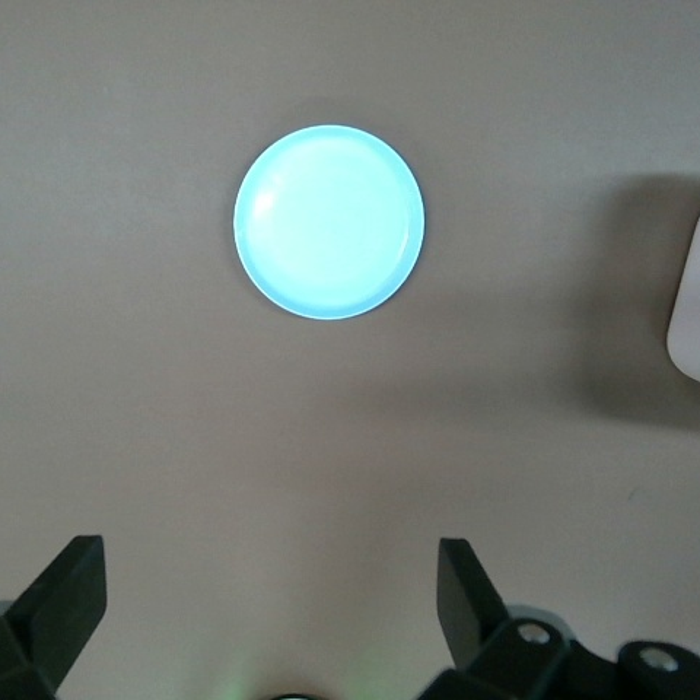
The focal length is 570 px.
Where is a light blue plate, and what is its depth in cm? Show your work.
Location: (328, 215)
Endpoints: (329, 126), (329, 318)
Size in the image = 318 − 126 = 192 px
Physical size ≈ 18.5 cm
Distance = focal length × physical size ÷ size in the image = 570 × 18.5 ÷ 192 = 54.9 cm
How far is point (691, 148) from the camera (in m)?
0.55
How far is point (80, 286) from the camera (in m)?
0.58
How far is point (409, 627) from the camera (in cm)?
66.1
